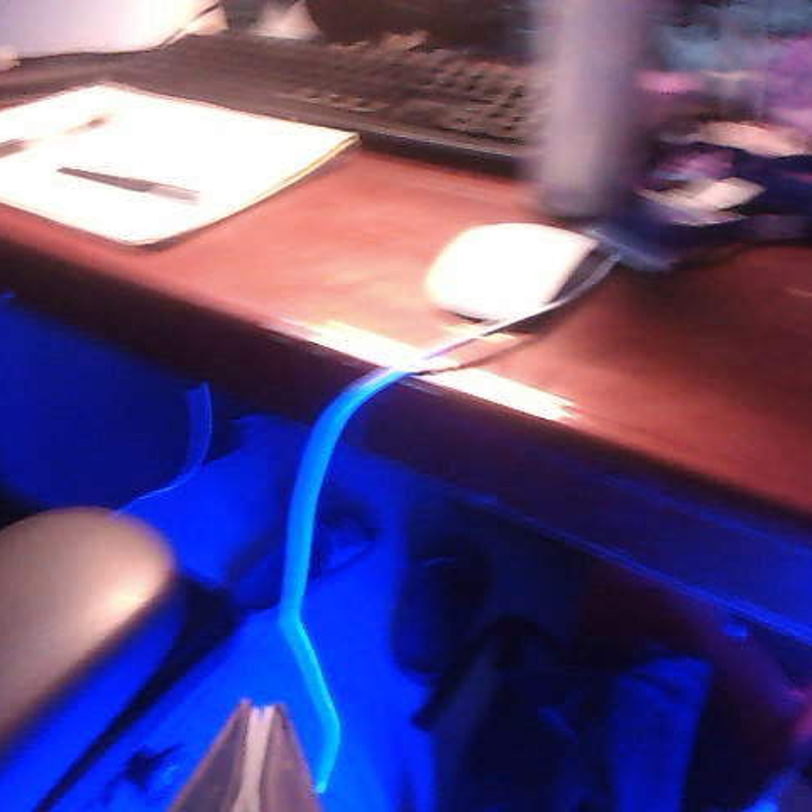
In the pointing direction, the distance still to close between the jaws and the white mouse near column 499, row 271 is 35.2 cm.
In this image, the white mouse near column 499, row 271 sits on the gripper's right.
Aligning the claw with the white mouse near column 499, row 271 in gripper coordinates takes 9.8 cm right and 6.3 cm down.
